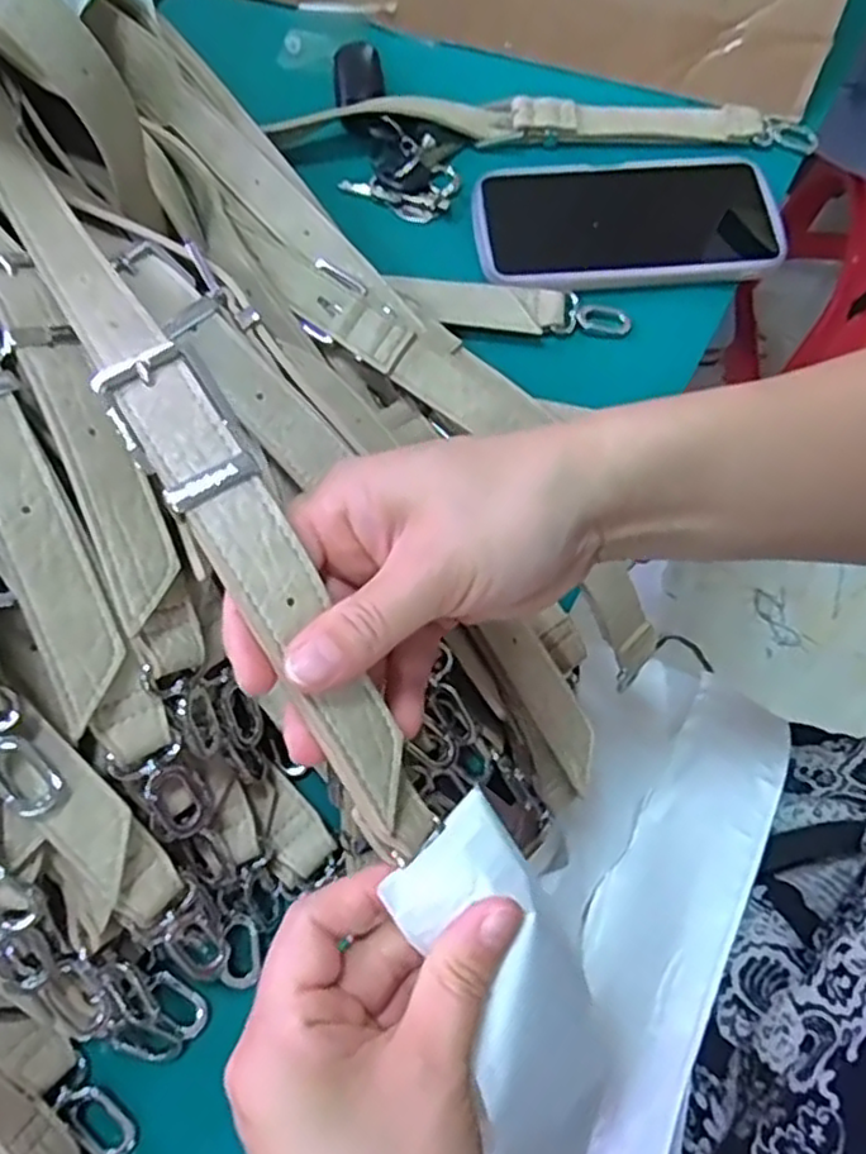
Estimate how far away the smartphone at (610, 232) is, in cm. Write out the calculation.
Opposite edges: (474, 234), (780, 217)
Actual size across the view: about 17.4 cm
Apparent size = sqrt((780 - 474)^2 + (234 - 217)^2) = 306 px
Focal length: about 800 px
Distance from the camera = focal length * actual size / apparent size = 800 * 17.4 / 306 = 45.5 cm
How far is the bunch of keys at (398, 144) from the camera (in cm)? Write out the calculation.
Opposite edges: (346, 43), (445, 214)
Actual size across the view: about 11.9 cm
Apparent size = sqrt((445 - 346)^2 + (214 - 43)^2) = 198 px
Distance from the camera = focal length * actual size / apparent size = 800 * 11.9 / 198 = 48.1 cm
